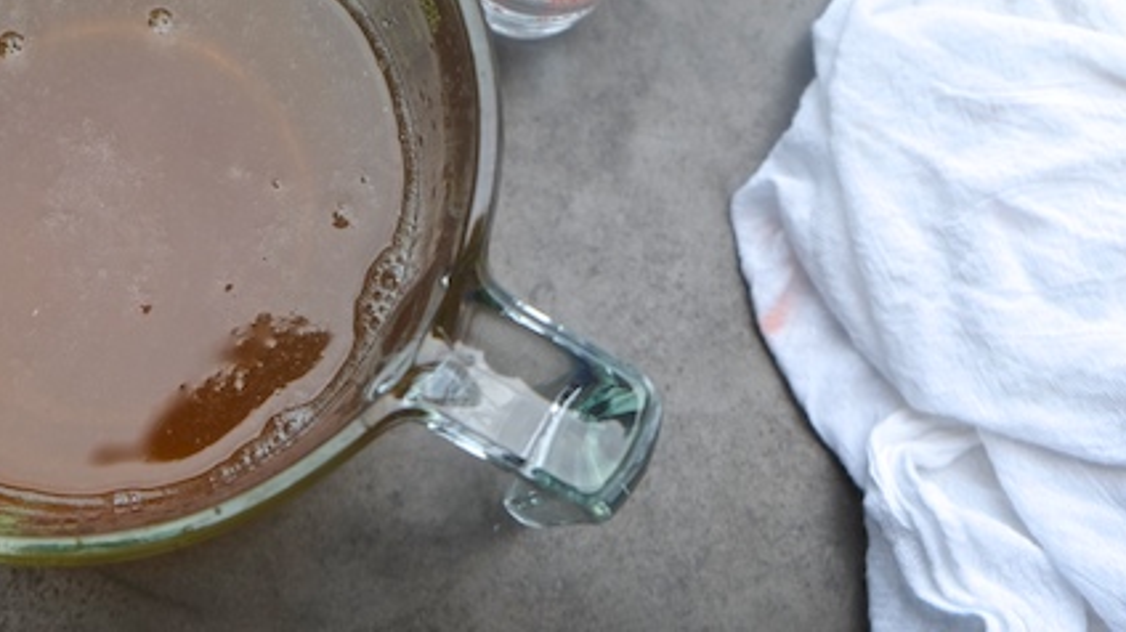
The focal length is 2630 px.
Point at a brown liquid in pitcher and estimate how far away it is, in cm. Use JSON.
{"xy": [83, 187], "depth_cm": 51.8}
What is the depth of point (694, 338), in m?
0.60
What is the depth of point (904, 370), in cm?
58.1
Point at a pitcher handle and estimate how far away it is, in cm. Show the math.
Position in the image: (537, 407)
Endpoints: (439, 333), (633, 484)
Apparent size = √((633 - 439)² + (484 - 333)²) = 246 px
Actual size ≈ 4.6 cm
Depth = focal length · actual size / apparent size = 2630 · 4.6 / 246 = 49.2 cm
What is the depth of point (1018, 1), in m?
0.59
